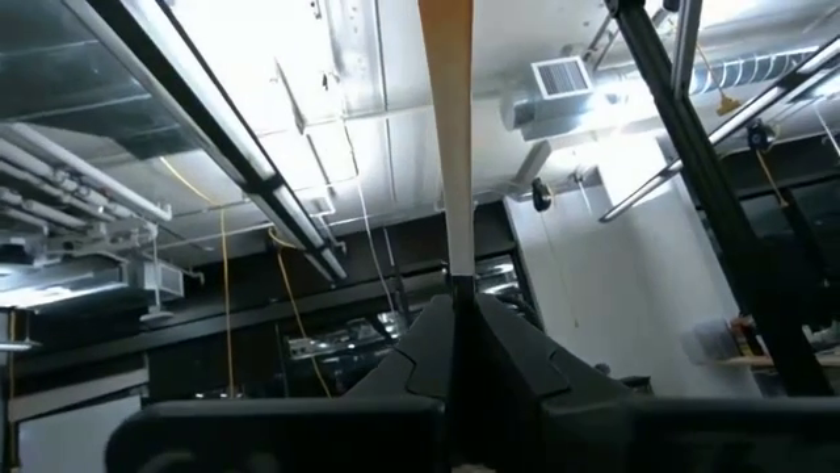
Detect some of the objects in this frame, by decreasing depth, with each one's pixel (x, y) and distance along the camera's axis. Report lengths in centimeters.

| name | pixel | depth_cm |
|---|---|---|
| black metal beam | [357, 301] | 474.3 |
| black ceiling camera | [541, 193] | 460.2 |
| black ceiling camera | [761, 137] | 456.1 |
| silver ventilation duct | [79, 280] | 373.6 |
| silver ventilation duct | [525, 108] | 305.3 |
| white pipe | [9, 196] | 268.0 |
| white pipe | [5, 168] | 250.1 |
| white pipe | [11, 153] | 242.3 |
| white pipe | [22, 130] | 235.3 |
| linear ceiling light | [802, 78] | 232.2 |
| linear ceiling light | [146, 36] | 136.5 |
| black metal beam | [109, 20] | 128.3 |
| black metal beam | [755, 272] | 53.3 |

